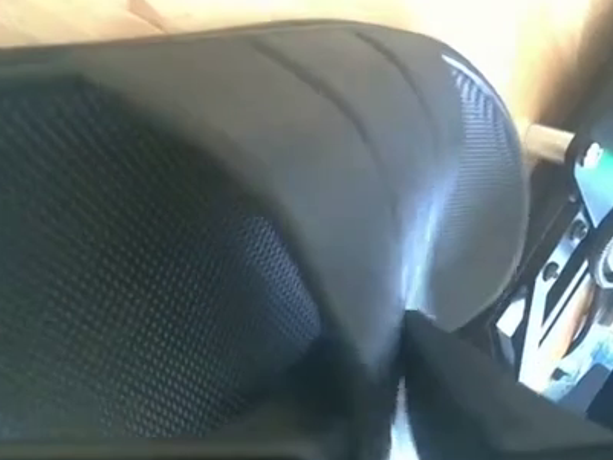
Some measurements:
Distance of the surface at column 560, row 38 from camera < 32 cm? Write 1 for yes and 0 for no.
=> 1
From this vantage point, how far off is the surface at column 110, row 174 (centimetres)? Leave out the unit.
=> 8.1
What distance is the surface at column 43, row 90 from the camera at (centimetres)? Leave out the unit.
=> 7.6
